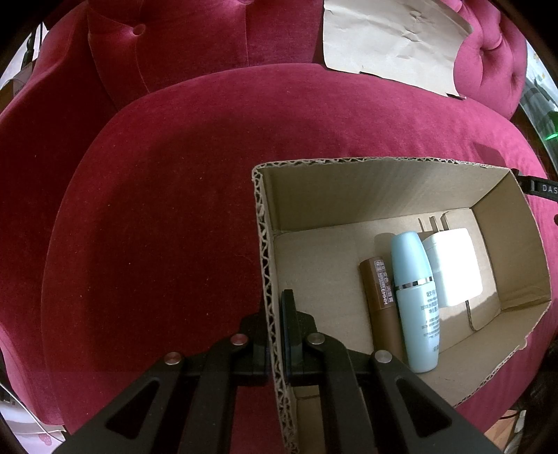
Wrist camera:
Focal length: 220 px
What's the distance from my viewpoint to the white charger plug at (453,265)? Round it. roughly 0.11 meters
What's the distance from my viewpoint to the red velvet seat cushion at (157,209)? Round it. roughly 0.16 meters
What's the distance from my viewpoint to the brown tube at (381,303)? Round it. roughly 0.11 meters
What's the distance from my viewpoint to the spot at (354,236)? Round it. roughly 0.14 meters
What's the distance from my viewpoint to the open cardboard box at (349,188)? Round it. roughly 0.11 meters
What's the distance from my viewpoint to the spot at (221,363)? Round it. roughly 0.06 meters
